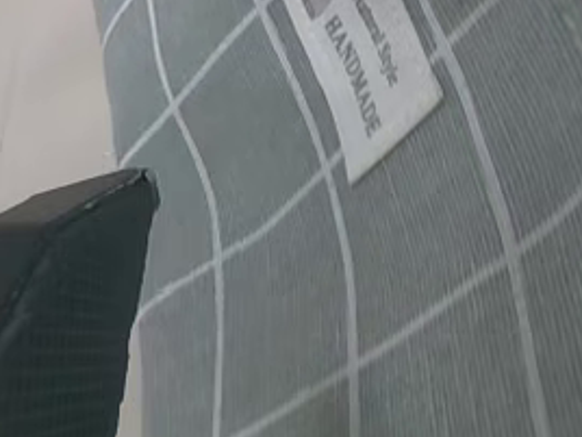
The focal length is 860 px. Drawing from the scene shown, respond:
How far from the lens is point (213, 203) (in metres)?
0.18

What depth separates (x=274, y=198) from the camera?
0.17 metres

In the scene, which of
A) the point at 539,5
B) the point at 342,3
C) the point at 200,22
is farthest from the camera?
the point at 200,22

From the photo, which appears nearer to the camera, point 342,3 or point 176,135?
point 342,3

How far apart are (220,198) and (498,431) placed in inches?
3.42

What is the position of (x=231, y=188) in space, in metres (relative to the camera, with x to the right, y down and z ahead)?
(-0.012, -0.007, 0.177)

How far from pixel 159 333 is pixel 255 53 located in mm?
62

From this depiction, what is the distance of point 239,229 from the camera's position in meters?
0.17

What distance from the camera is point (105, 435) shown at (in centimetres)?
8.6

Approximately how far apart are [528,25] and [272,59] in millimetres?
64

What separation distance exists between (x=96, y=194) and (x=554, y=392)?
0.06m

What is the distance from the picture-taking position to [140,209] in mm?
99

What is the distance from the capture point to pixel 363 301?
13.9 cm

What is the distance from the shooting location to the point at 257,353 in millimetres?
154

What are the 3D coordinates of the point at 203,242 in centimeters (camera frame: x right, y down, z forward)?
(-1.8, 0.4, 17.9)

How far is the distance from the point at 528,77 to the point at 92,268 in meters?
0.07

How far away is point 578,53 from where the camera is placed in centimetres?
11.1

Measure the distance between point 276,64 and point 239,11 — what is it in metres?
0.02

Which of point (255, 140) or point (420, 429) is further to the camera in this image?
point (255, 140)

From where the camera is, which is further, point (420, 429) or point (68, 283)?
point (420, 429)

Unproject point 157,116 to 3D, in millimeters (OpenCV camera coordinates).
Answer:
(-31, -25, 203)

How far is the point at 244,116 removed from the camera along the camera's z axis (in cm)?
17.8

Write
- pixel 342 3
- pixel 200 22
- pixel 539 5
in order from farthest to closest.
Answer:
pixel 200 22, pixel 342 3, pixel 539 5
